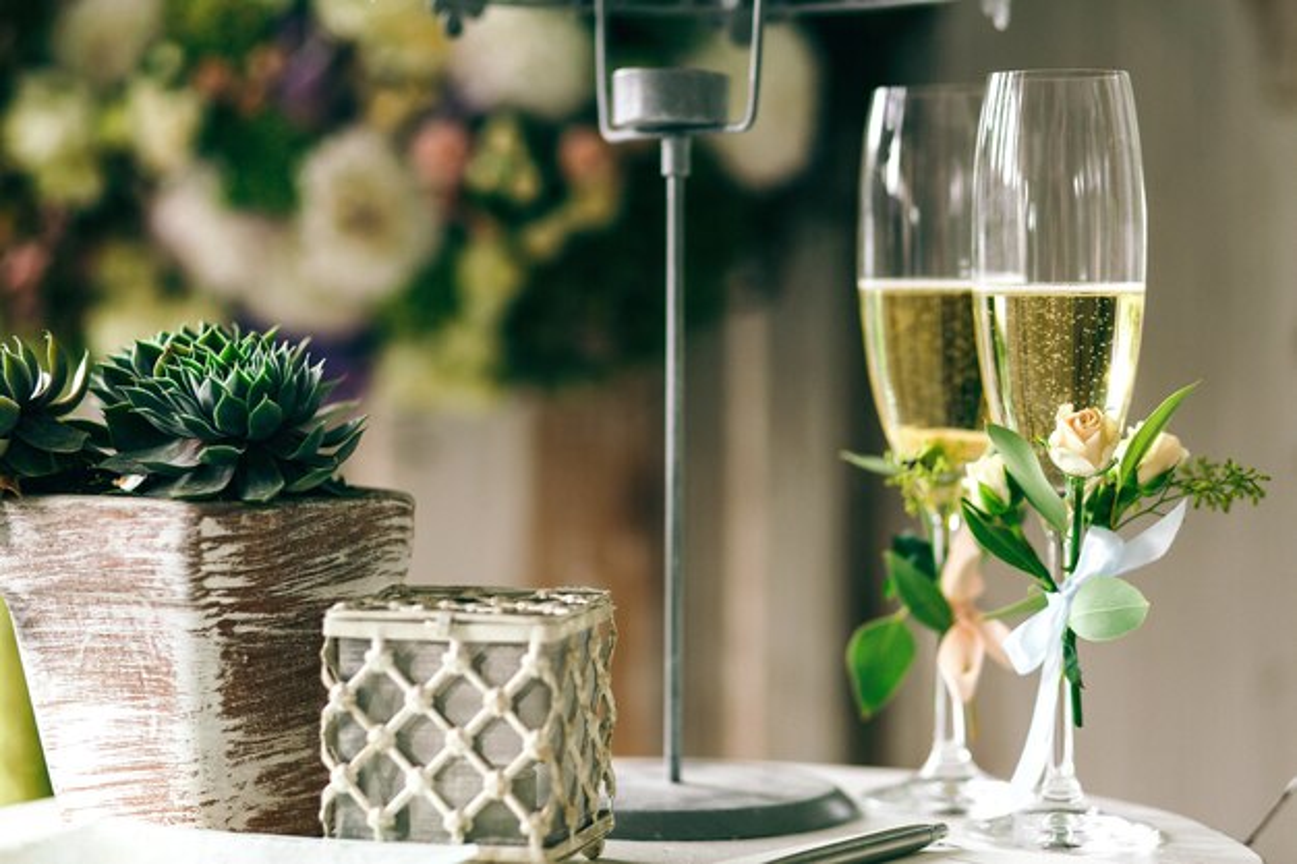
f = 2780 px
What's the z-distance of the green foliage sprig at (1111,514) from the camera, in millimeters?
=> That's 814mm.
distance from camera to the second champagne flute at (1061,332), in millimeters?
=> Approximately 816mm.
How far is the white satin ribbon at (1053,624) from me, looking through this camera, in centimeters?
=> Estimated at 81cm.
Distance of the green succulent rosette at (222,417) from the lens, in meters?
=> It's about 0.77m away.
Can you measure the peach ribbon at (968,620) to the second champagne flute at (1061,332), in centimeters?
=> They're about 14cm apart.
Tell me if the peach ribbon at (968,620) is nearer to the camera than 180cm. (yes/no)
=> Yes.
